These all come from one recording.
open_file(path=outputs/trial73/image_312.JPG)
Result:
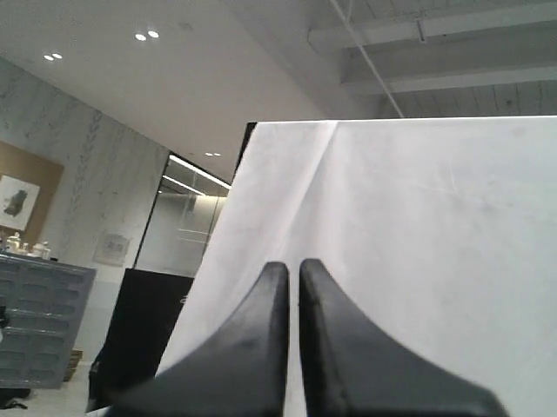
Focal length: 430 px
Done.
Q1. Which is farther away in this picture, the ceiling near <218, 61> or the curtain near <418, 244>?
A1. That's the ceiling.

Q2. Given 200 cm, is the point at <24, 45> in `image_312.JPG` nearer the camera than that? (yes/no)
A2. No.

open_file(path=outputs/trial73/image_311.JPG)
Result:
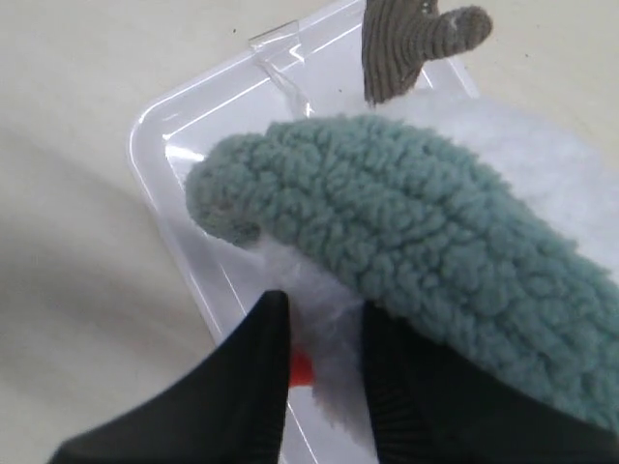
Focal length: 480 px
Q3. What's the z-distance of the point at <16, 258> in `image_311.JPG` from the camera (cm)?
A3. It's roughly 29 cm from the lens.

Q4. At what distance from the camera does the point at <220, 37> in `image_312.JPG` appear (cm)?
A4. 330 cm from the camera.

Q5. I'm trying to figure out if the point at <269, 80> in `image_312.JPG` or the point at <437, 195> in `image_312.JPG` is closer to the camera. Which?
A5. Closer: the point at <437, 195> in `image_312.JPG`

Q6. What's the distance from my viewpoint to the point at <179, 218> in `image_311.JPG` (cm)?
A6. 28 cm or so.

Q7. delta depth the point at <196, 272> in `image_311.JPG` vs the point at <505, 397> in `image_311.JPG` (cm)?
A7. Something like 21 cm.

